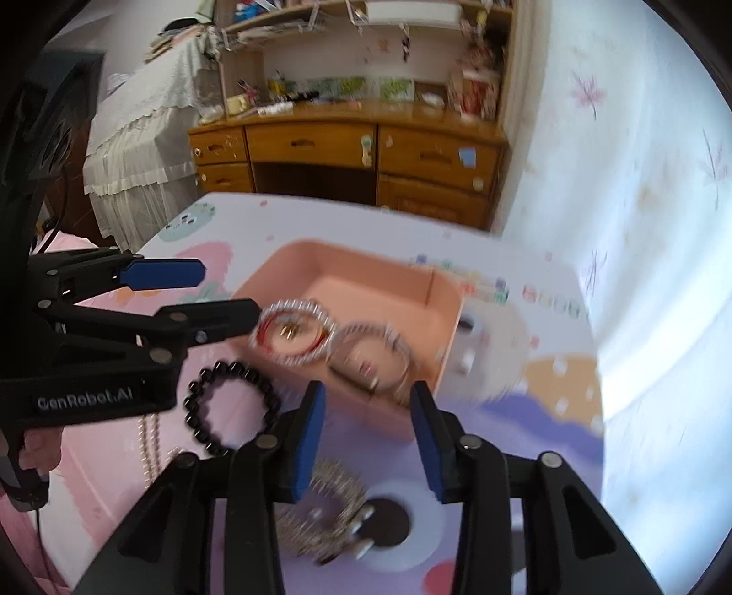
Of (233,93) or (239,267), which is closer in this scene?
(239,267)

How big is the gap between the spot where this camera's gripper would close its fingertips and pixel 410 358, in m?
0.09

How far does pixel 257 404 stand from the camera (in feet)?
0.67

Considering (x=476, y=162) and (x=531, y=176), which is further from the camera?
(x=476, y=162)

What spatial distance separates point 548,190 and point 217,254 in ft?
1.59

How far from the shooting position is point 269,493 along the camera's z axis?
0.06 m

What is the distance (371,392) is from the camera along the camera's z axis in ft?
0.66

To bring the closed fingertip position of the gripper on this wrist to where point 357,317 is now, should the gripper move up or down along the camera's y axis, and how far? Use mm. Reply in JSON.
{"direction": "up", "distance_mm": 35}

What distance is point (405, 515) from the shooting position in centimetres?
15.4

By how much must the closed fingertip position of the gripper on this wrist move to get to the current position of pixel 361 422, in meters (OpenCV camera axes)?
(-0.005, 0.042, 0.067)

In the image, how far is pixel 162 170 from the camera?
2.884 ft

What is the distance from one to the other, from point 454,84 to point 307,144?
60.9 cm

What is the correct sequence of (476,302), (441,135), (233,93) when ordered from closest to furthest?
1. (476,302)
2. (441,135)
3. (233,93)

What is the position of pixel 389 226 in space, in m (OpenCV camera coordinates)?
(0.030, -0.120, 0.365)

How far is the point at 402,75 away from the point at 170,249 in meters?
1.16

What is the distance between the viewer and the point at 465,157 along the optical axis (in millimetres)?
628

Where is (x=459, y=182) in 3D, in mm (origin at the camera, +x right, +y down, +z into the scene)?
(256, -370, 690)

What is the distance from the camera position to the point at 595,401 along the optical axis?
19.6 cm

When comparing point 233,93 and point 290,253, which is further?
point 233,93

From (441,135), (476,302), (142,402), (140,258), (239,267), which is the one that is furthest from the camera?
(441,135)

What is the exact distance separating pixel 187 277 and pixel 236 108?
113.4cm

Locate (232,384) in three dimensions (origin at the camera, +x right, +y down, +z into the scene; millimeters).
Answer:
(-115, 59, 215)

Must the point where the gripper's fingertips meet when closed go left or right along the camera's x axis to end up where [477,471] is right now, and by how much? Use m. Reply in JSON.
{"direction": "right", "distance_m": 0.027}

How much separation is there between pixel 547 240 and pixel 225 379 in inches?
18.66

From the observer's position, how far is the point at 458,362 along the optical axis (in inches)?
9.13

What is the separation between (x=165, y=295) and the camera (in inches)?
11.16

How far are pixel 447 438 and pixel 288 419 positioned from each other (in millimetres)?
52
